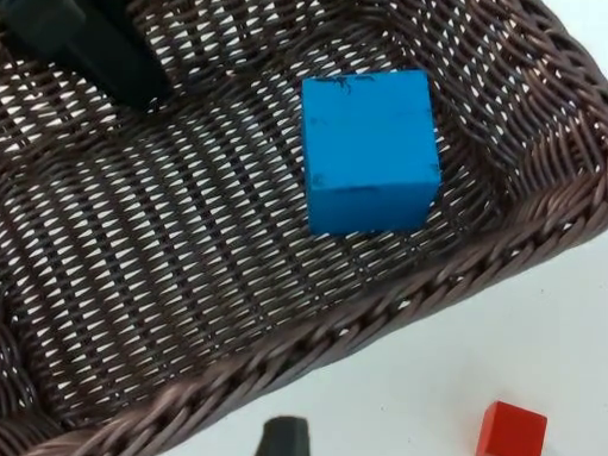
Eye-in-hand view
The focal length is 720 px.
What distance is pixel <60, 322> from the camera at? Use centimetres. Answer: 39.2 cm
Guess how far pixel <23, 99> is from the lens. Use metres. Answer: 0.397 m
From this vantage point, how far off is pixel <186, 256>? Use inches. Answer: 16.3 in
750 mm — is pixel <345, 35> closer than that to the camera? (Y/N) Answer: Y
